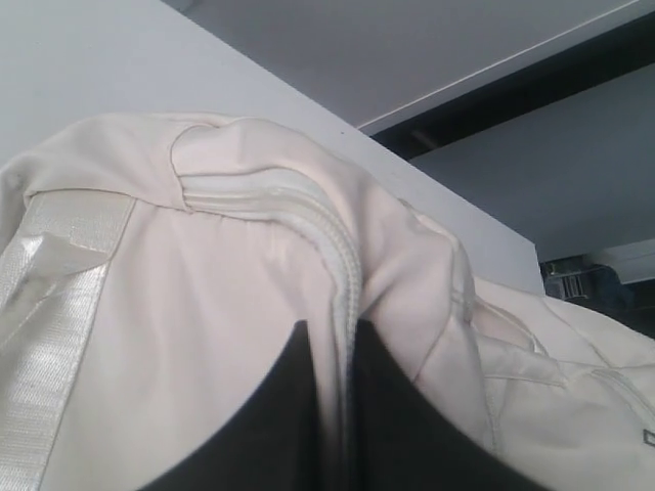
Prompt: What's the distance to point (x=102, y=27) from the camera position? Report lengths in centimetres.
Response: Close to 31.8 cm.

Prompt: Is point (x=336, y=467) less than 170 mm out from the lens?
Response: yes

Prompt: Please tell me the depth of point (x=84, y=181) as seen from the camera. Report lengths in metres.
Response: Somewhere near 0.240 m.

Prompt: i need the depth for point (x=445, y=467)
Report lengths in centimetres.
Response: Looks like 6.2 cm.

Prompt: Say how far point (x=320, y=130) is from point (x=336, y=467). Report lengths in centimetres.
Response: Looks like 42.3 cm.

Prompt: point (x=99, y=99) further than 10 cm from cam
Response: yes

